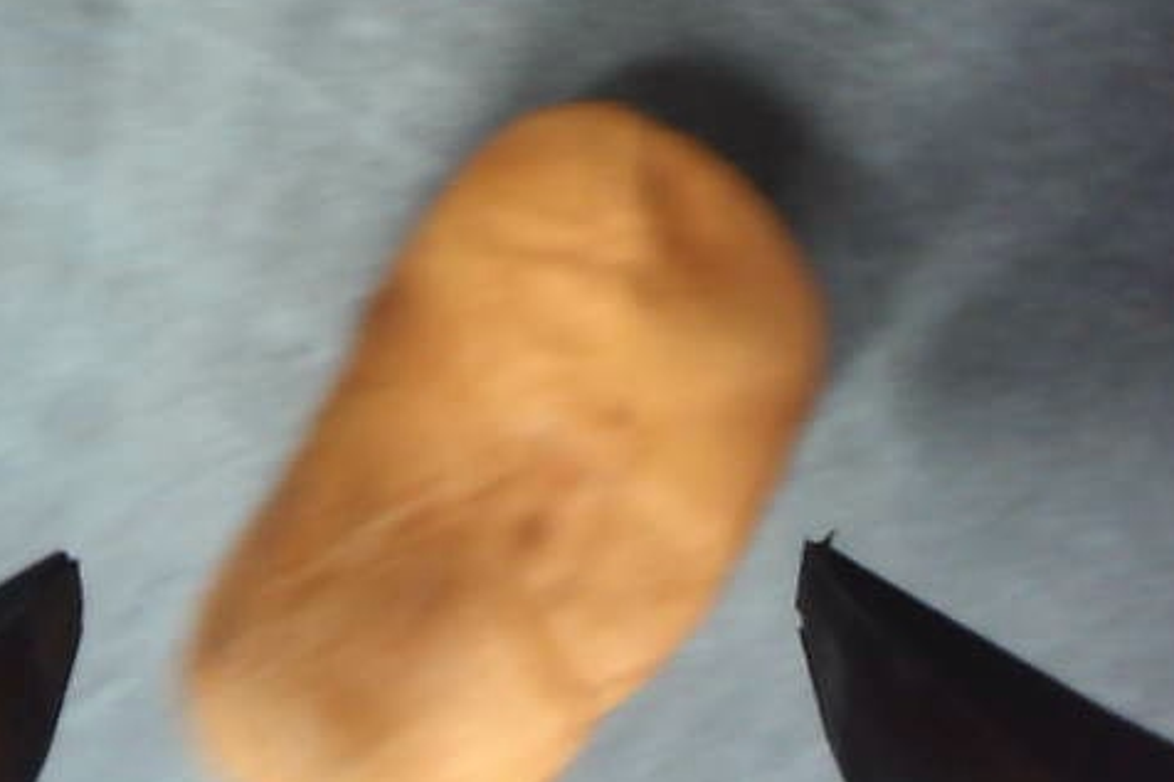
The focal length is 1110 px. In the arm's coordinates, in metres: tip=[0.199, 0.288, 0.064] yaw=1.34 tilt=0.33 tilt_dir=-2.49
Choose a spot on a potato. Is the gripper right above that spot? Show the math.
Potato: pixel (506, 472)
Going straight down, the gripper lands at: (448, 586)
Error right in the image ≈ 0.007 m
Error up in the image ≈ 0.014 m
Image right, in the arm's axes = (cos(yaw), sin(yaw)) = (cos(1.34), sin(1.34)) = (0.229, 0.973)
Image up, in the arm's axes = (-sin(yaw), cos(yaw)) = (-0.973, 0.229)
Move = error right × image right + error up × image up = 0.007 × (0.229, 0.973) + 0.014 × (-0.973, 0.229) = (-0.012, 0.010) m
Target = tip + move = (0.199, 0.288) + (-0.012, 0.010) = (0.187, 0.298) m
Length of the move = √((-0.012)² + 0.010²) = 0.016 m
Lined up (within 0.02 m)? 0.016 < 0.02, so yes
